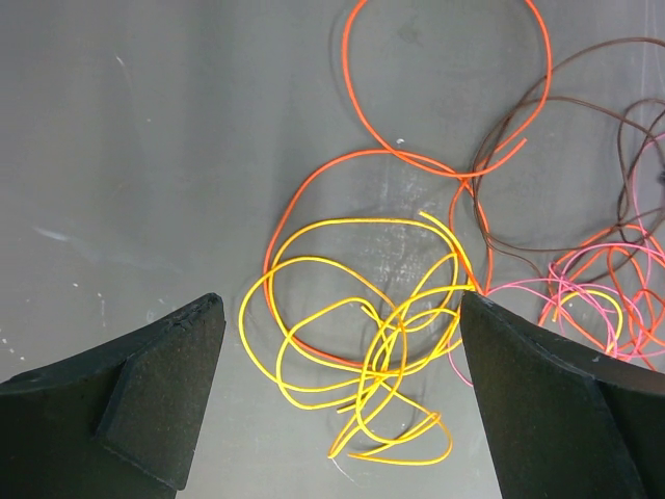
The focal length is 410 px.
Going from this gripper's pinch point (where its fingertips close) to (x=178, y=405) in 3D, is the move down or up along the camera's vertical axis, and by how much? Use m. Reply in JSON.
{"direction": "down", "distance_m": 0.023}

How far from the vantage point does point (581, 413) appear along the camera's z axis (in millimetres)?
72

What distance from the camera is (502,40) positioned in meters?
0.225

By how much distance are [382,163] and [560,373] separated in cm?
16.5

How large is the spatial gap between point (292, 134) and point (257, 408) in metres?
0.161

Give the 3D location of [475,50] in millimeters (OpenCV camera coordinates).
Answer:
(76, -111, 223)

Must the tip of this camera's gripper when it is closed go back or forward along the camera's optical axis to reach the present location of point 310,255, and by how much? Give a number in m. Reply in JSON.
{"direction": "forward", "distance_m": 0.080}

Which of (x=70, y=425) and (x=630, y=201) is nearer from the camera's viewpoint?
(x=70, y=425)

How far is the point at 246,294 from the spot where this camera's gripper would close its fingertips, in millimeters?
90

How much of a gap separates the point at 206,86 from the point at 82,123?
0.197 feet

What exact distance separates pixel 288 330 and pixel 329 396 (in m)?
0.054

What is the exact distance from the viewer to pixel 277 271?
22.8cm

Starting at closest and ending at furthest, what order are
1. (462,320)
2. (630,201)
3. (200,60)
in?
1. (462,320)
2. (200,60)
3. (630,201)

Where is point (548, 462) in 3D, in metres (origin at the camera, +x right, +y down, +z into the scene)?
(0.044, 0.045, 0.084)

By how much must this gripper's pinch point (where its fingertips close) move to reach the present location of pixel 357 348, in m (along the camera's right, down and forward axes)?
(0.011, 0.042, 0.101)

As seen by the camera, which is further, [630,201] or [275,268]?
[630,201]

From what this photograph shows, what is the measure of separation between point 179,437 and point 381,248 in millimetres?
156

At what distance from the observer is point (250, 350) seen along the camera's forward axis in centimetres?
23.4

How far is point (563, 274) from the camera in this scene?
10.70 inches

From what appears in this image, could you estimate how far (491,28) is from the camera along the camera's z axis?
0.222m

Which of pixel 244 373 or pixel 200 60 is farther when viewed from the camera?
pixel 244 373

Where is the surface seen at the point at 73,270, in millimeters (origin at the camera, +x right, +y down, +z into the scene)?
(-134, 10, 204)

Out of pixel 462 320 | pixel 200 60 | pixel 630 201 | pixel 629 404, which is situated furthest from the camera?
pixel 630 201

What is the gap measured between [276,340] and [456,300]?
11.3 cm

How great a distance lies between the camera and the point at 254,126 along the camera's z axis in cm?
20.7

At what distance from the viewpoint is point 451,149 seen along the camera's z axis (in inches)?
9.19

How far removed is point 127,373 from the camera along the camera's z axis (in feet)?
0.272
